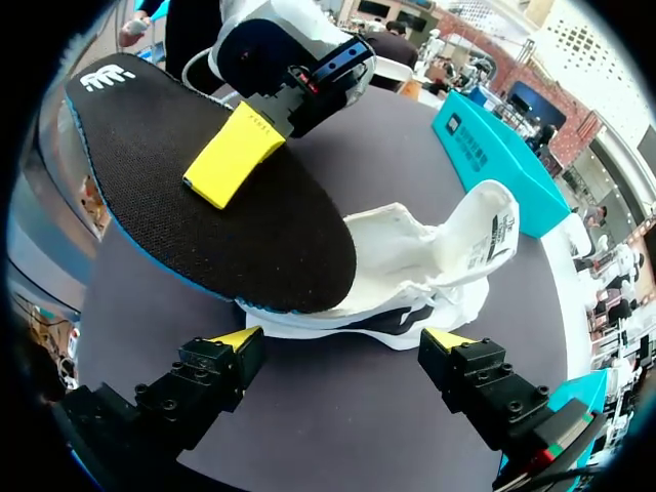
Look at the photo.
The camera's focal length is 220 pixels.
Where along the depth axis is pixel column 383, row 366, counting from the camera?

It's 0.204 metres away.

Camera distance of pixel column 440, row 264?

The depth is 0.167 metres.

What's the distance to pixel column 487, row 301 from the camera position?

Approximately 0.277 metres.

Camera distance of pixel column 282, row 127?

That's 0.081 metres.

